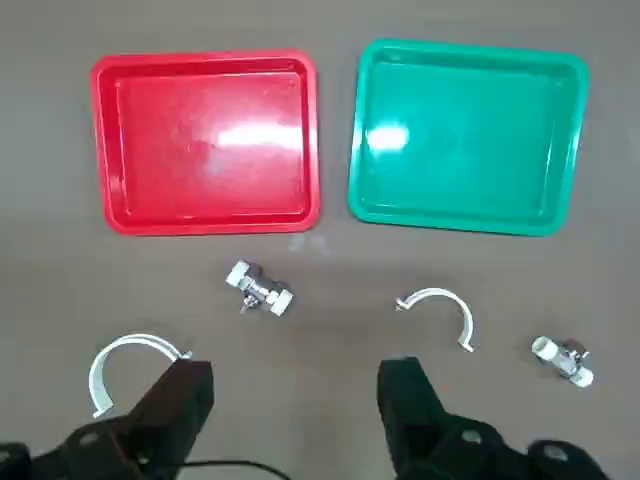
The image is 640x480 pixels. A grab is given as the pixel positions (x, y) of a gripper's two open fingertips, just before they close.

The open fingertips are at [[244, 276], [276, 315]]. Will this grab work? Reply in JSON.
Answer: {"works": false, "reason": "finger_hits_object"}

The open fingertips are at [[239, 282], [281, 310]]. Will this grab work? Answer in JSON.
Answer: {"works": false, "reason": "finger_hits_object"}

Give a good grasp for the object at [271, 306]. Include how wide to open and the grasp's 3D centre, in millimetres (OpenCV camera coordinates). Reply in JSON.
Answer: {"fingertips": [[245, 315], [275, 276]], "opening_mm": 81, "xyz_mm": [-100, 83, 620]}

